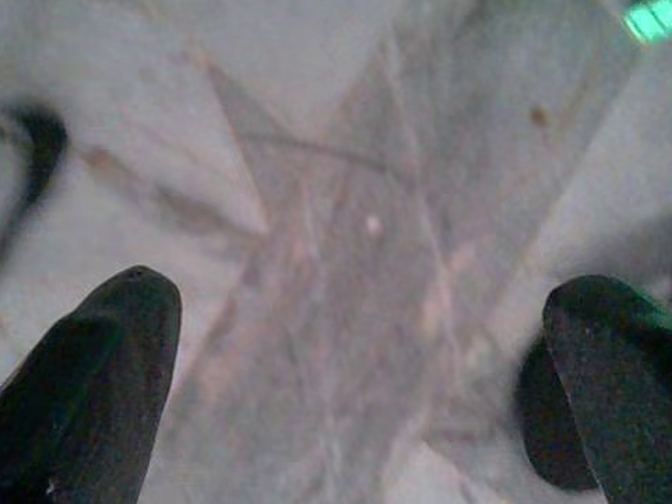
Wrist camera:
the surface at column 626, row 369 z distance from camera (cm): 7.7
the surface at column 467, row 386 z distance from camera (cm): 74.9
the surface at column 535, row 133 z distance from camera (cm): 71.9
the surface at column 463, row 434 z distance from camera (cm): 76.1
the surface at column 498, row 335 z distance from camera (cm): 75.1
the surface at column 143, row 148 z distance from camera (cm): 58.6
